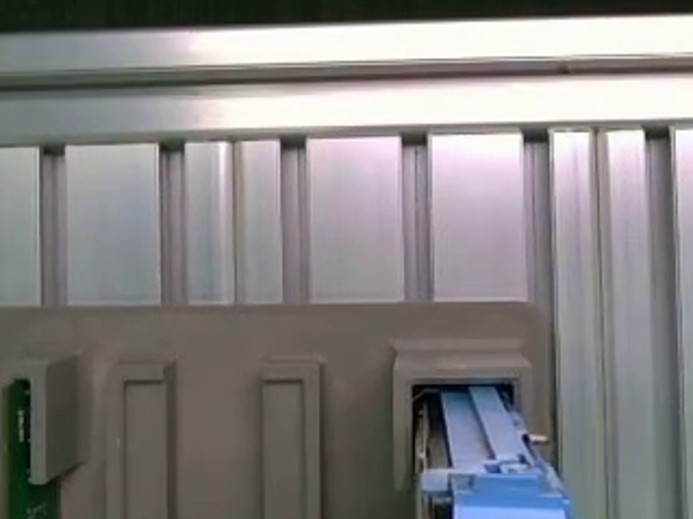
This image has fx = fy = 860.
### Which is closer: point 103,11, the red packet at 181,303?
Not in view

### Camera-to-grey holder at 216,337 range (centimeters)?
27.8

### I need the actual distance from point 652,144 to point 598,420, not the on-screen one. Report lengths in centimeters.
9.2

